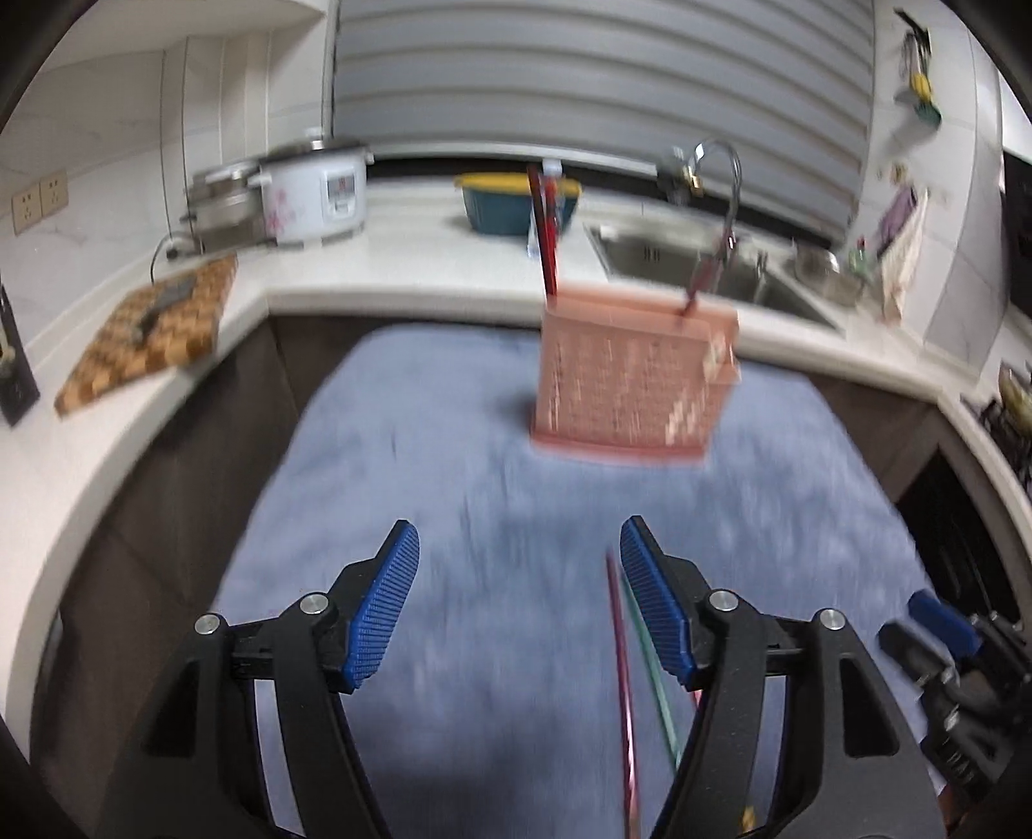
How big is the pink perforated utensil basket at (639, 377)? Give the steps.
Actual size ≈ 15.5 cm
Edges: (630, 457), (646, 293)
Size in the image = √((646 − 630)² + (457 − 293)²) = 165 px
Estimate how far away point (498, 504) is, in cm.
31.9
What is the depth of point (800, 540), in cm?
28.9
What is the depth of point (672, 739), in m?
0.172
